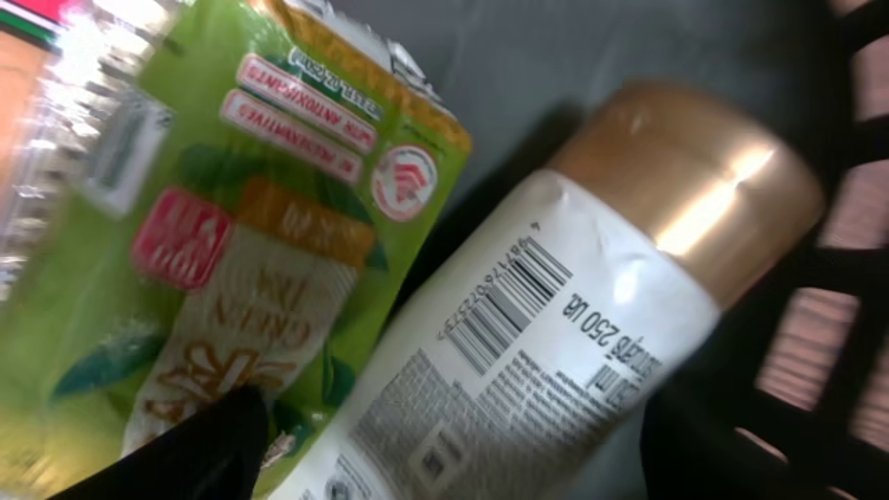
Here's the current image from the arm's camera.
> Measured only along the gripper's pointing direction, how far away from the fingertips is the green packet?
1.2 cm
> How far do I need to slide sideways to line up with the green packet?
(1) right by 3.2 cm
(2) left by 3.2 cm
2
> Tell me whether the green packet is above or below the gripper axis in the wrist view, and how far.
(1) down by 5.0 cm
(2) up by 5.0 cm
2
